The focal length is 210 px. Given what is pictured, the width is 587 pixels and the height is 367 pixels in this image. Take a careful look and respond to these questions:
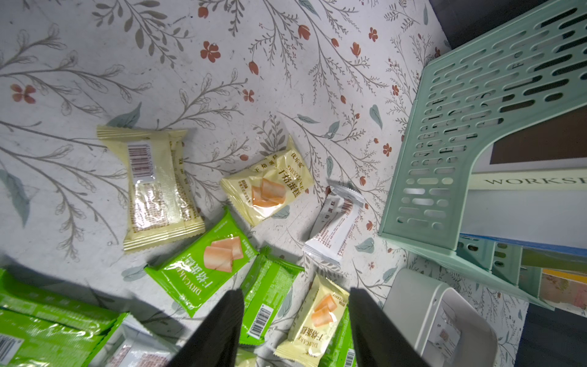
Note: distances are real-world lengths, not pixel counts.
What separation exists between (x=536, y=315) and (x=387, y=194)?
0.643 m

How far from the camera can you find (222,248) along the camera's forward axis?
0.570 feet

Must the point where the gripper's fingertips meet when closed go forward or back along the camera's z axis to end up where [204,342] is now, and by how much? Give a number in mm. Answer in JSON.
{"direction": "back", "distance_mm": 32}

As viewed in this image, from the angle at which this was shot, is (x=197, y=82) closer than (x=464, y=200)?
Yes

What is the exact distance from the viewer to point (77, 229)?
0.469 feet

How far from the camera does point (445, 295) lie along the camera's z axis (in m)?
0.281

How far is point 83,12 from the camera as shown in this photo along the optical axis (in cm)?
14.4

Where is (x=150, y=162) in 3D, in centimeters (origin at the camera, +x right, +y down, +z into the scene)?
(-9.9, -1.4, 14.4)

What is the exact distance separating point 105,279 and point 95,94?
0.414ft

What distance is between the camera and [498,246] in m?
0.291

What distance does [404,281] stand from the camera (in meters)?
0.279

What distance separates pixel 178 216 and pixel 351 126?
208mm

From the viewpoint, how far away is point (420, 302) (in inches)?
9.84

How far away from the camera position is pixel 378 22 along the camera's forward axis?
27.6 cm

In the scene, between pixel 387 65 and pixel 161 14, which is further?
pixel 387 65

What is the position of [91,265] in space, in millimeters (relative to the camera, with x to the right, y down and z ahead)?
(-144, 55, 146)

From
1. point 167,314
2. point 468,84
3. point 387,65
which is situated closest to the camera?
point 167,314

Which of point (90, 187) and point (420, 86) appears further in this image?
point (420, 86)

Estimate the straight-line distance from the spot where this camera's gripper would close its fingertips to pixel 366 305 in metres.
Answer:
0.033

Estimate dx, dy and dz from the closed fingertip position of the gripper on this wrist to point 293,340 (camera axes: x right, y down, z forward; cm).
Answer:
(0.0, 9.5, 10.9)

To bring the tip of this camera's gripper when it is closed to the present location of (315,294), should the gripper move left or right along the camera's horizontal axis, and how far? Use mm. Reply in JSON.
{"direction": "right", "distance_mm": 23}

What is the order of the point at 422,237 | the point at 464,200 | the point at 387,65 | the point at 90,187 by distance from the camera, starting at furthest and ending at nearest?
the point at 387,65 → the point at 422,237 → the point at 464,200 → the point at 90,187

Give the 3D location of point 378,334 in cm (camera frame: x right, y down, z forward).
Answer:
(2.8, 4.6, 6.6)

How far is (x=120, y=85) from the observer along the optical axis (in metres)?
0.154

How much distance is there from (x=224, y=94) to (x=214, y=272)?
0.145 m

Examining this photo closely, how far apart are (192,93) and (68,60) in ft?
0.252

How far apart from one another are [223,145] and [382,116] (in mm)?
213
